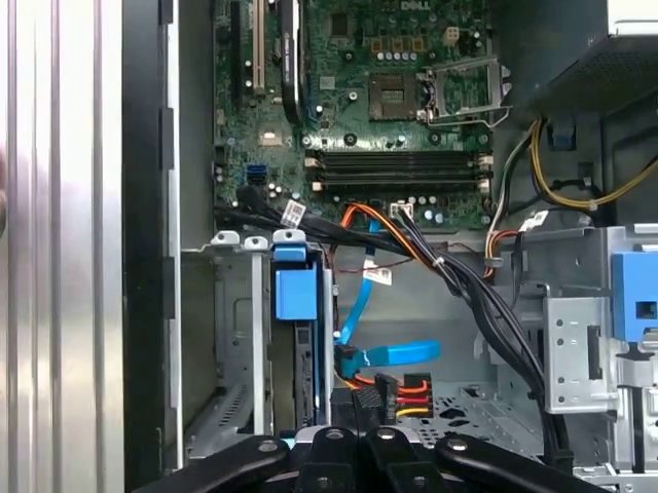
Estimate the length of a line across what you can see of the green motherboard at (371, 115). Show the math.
Physical span ≈ 23.5 cm
Opposite edges: (215, 115), (486, 115)
Span in the image = 486 − 215 = 271 px
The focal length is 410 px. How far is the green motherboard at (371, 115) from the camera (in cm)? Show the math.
Distance from the camera = focal length × physical span ÷ span in the image = 410 × 23.5 ÷ 271 = 35.6 cm
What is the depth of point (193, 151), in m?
0.296
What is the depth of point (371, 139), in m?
0.362
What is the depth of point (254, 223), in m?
0.308
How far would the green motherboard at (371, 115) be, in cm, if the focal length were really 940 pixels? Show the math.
Distance from the camera = focal length × physical span ÷ span in the image = 940 × 23.5 ÷ 271 = 81.5 cm
